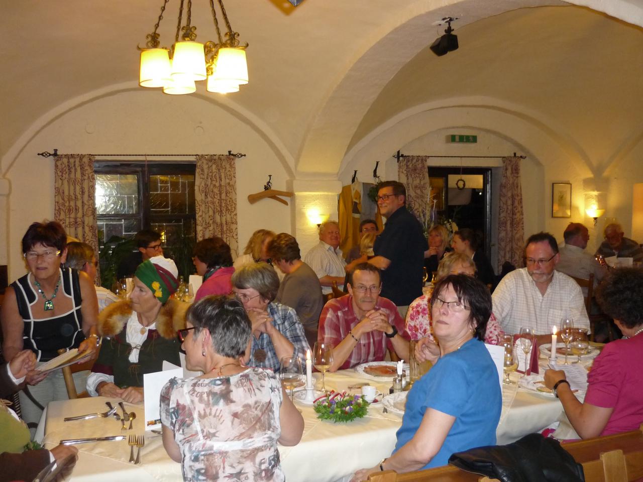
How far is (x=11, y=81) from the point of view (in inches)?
240

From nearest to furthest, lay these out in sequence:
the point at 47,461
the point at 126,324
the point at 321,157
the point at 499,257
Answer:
the point at 47,461 < the point at 126,324 < the point at 321,157 < the point at 499,257

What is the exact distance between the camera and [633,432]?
2117mm

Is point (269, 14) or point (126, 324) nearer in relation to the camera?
point (126, 324)

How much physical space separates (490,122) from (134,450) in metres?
8.65

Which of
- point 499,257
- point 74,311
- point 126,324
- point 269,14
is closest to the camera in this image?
point 126,324

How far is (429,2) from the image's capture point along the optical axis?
469 centimetres

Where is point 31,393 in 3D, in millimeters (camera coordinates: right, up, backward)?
(-1667, -876, -3395)

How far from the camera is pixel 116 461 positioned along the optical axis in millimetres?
2115

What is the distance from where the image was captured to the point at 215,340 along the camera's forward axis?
1.96 metres

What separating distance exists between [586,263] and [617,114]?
3701 mm

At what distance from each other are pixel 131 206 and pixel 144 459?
6.56 m

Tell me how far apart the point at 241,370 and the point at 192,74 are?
2.27 meters

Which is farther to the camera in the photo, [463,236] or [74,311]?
[463,236]

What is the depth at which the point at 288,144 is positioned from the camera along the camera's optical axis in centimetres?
809

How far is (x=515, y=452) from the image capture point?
1.73 m

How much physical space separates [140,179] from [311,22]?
397 centimetres

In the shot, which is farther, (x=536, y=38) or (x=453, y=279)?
(x=536, y=38)

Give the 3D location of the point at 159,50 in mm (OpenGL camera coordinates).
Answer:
(-1015, 1194, -3711)

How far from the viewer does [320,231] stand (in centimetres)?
749

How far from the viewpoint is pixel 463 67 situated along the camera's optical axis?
24.3 ft

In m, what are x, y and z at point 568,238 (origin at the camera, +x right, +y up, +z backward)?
(2.79, 0.03, -6.65)

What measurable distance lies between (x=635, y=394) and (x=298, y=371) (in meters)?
1.43
